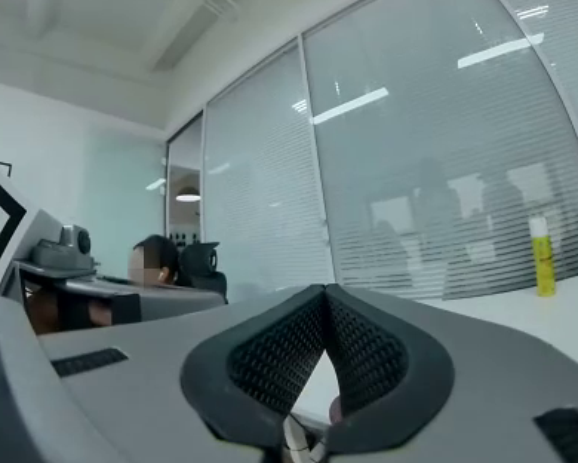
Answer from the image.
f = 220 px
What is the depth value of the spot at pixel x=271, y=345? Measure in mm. Roughly 77 mm.
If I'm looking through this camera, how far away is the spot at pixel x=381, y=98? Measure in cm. Its depth is about 79.0 cm.
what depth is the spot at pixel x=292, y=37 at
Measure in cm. The depth is 108.0 cm.
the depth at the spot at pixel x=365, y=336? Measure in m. Roughly 0.076 m.
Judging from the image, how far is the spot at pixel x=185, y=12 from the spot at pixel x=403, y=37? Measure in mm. It's about 2247 mm.
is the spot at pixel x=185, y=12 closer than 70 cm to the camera no
